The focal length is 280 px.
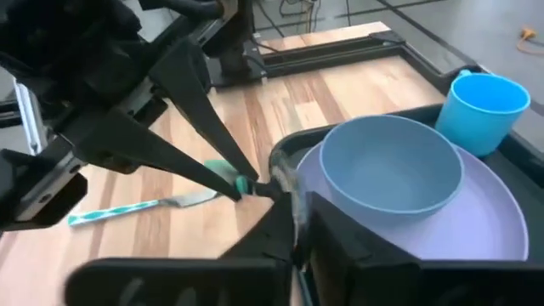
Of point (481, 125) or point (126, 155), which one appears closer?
point (126, 155)

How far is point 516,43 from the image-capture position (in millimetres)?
2241

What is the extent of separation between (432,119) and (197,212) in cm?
39.3

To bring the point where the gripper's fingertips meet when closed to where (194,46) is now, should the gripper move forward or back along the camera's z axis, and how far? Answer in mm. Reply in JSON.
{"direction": "forward", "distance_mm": 37}

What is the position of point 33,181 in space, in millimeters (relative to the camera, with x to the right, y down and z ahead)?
(-115, 13, 131)

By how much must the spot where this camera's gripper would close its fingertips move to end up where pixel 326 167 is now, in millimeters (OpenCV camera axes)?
(52, -4, 210)

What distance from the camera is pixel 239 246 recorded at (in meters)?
0.063

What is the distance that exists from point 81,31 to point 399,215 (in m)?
0.271

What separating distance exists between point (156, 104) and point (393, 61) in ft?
1.858

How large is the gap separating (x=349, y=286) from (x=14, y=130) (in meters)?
0.705

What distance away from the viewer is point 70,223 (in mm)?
371

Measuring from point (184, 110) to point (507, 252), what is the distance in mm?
333

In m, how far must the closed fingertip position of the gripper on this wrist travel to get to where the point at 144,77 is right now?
0.107

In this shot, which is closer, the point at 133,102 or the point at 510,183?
the point at 133,102

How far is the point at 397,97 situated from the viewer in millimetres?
507

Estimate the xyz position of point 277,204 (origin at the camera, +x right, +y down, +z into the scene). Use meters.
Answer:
(0.002, 0.017, 0.092)

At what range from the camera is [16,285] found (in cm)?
32.4

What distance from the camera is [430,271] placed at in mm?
35

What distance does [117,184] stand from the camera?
1.371 ft

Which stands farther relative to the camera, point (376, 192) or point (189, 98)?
point (376, 192)

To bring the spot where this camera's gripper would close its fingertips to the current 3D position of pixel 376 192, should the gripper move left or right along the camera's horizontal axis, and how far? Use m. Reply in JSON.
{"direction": "right", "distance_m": 0.123}

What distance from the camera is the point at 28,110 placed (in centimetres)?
47.5

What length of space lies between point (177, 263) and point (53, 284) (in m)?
0.403

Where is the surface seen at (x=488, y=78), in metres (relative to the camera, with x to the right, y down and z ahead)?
(0.291, -0.103, 0.369)

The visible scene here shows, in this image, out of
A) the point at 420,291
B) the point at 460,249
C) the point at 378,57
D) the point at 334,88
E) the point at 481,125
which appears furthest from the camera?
the point at 378,57

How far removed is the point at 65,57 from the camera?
13.1 centimetres

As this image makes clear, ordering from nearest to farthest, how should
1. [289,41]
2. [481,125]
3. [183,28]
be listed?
[183,28] → [481,125] → [289,41]
